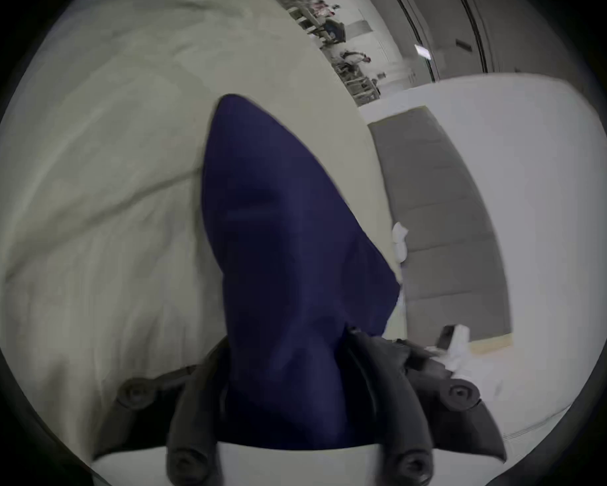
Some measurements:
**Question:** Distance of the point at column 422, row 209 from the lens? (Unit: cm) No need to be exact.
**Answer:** 58cm.

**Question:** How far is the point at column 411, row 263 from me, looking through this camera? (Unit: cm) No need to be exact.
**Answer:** Roughly 55cm.

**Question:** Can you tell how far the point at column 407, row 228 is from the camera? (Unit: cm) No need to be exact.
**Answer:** Around 59cm.

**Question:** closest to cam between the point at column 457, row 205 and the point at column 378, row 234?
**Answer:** The point at column 378, row 234, I think.

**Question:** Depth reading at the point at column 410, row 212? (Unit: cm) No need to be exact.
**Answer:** 60cm, roughly.

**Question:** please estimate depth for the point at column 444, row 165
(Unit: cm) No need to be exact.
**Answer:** Somewhere near 56cm.

